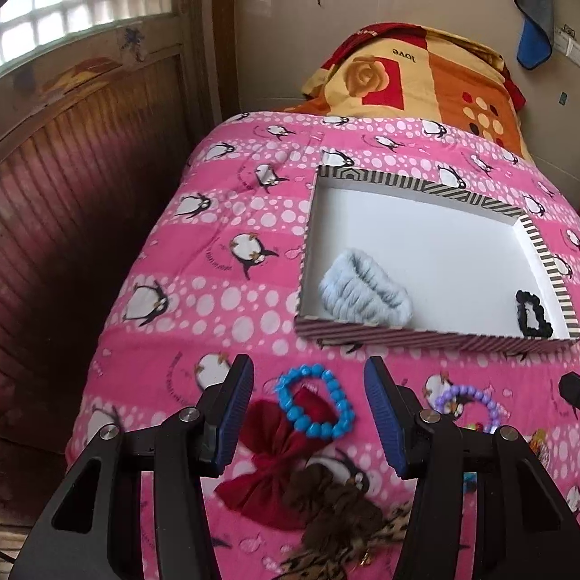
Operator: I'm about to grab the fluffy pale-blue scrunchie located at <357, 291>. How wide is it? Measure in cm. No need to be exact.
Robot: 7 centimetres.
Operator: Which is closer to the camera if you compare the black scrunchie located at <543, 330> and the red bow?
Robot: The red bow.
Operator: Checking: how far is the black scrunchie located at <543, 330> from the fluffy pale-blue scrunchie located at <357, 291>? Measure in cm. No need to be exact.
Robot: 24 centimetres.
